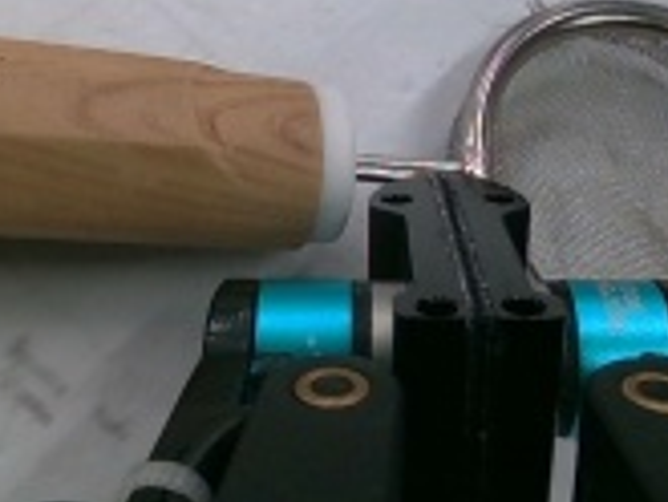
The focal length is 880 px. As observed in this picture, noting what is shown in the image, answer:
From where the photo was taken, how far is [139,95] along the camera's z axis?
0.089 metres

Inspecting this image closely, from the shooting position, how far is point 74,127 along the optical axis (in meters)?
0.086

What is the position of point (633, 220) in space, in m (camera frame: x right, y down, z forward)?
(0.042, -0.004, 0.121)

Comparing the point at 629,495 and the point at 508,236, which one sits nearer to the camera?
the point at 629,495

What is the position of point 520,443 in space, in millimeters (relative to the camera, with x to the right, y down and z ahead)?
(15, 16, 72)

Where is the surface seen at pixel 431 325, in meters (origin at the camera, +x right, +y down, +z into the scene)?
(0.008, 0.006, 0.069)

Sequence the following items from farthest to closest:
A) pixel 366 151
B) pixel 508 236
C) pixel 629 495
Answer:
pixel 366 151
pixel 508 236
pixel 629 495

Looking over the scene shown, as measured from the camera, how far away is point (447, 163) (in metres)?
0.107

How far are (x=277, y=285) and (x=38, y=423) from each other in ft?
0.104

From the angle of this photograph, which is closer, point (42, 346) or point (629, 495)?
point (629, 495)

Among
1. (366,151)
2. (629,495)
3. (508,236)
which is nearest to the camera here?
(629,495)

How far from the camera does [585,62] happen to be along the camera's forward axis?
13.3 cm

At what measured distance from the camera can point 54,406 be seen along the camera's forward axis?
0.300ft

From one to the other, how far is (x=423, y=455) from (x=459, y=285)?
0.047 ft

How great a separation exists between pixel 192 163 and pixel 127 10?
36 millimetres

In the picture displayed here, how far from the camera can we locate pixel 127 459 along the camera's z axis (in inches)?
3.60

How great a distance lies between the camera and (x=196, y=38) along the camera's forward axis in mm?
116

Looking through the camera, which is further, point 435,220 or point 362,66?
point 362,66

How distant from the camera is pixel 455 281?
0.075 meters

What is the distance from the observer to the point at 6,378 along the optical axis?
0.298 feet

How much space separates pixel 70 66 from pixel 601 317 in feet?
0.185
